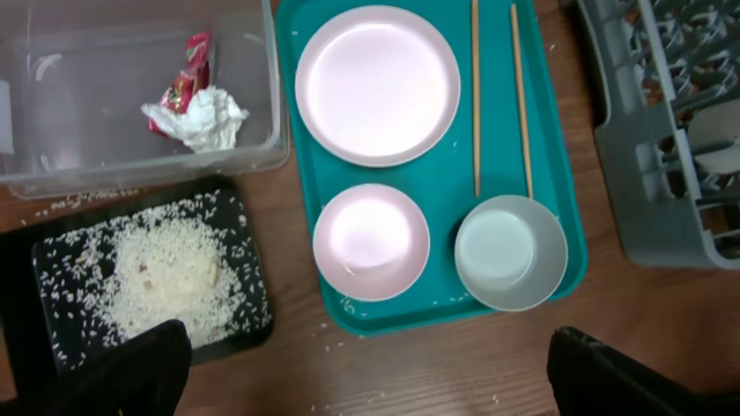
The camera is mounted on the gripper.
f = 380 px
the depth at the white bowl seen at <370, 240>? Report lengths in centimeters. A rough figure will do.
42 cm
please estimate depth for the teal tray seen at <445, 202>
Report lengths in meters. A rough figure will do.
0.44 m
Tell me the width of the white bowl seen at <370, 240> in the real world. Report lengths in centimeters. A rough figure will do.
13 cm
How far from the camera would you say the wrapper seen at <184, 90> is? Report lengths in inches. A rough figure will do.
15 in
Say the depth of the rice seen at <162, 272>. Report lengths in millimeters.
423 mm
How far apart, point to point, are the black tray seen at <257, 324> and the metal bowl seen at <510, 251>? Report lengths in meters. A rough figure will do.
0.30 m
